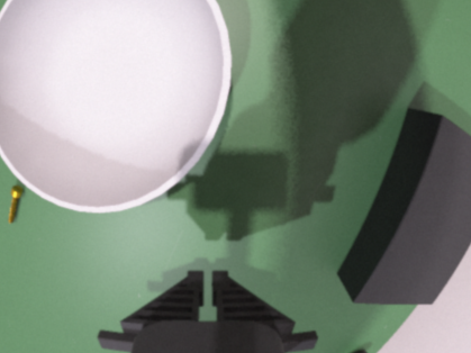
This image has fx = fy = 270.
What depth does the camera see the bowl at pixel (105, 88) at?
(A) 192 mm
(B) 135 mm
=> (B)
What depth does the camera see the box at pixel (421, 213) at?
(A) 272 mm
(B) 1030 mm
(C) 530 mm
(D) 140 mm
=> (D)
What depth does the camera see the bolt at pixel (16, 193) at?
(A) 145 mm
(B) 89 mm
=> (A)
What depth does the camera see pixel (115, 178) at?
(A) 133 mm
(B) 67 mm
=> (A)
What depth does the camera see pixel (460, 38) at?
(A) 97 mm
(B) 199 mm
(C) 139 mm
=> (C)
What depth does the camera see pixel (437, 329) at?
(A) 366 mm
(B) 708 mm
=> (A)
